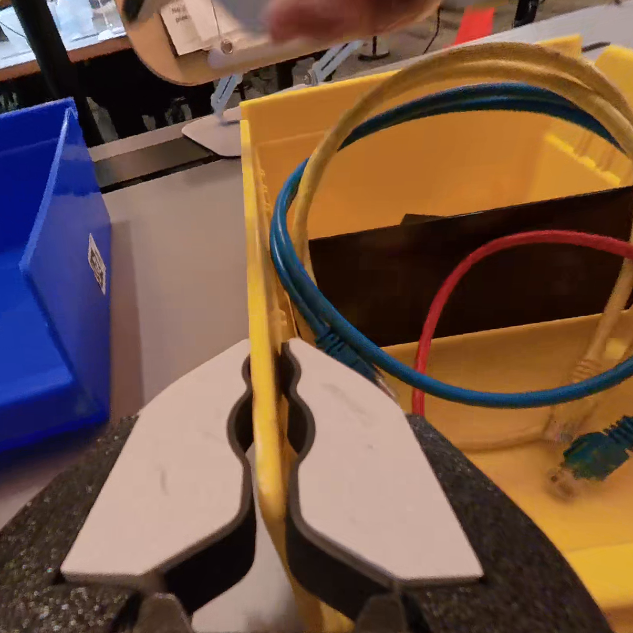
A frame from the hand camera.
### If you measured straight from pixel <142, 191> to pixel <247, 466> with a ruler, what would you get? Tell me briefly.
The actual distance between pixel <142, 191> and pixel <247, 466> is close to 46.4 cm.

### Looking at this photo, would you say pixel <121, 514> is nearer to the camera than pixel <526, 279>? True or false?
true

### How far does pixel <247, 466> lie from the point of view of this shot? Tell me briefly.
From the viewpoint of this photo, pixel <247, 466> is 7.6 cm away.

